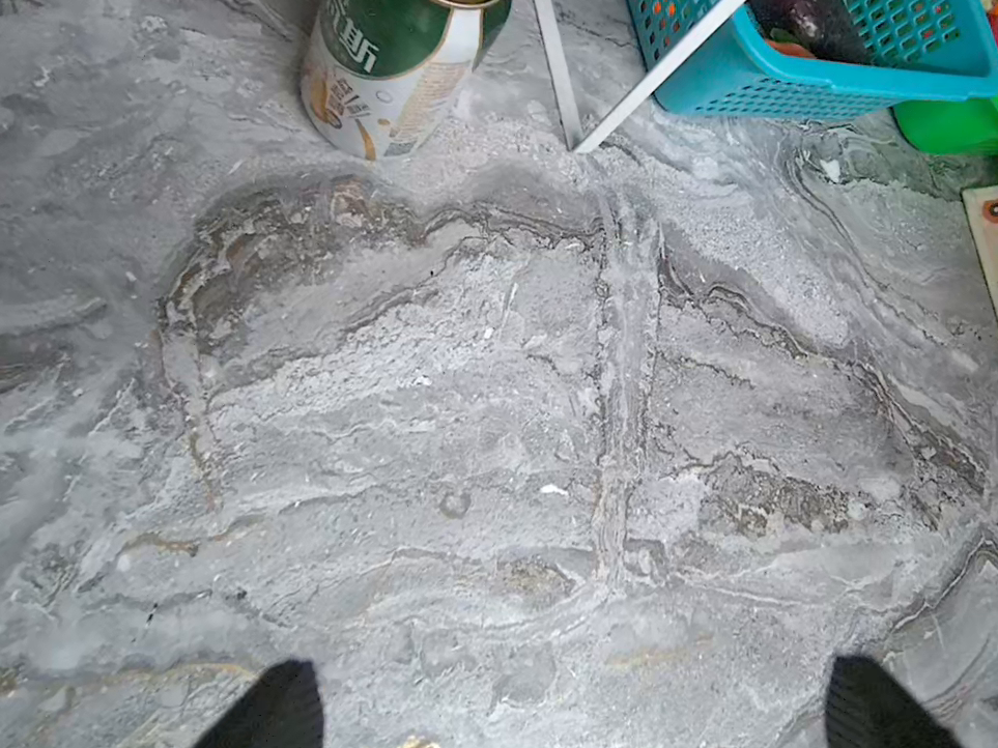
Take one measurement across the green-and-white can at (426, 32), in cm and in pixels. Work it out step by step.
True span ≈ 6.2 cm
Edge pixels: (323, 2), (485, 50)
Apparent span = √((485 − 323)² + (50 − 2)²) = 169 px
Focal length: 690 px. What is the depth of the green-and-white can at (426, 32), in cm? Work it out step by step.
Depth = focal length × true span / apparent span = 690 × 6.2 / 169 = 25.3 cm
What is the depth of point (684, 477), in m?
0.381
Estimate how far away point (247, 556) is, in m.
0.266
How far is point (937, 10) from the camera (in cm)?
50.0
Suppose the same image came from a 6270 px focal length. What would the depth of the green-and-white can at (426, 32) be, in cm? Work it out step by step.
Depth = focal length × true span / apparent span = 6270 × 6.2 / 169 = 230.0 cm
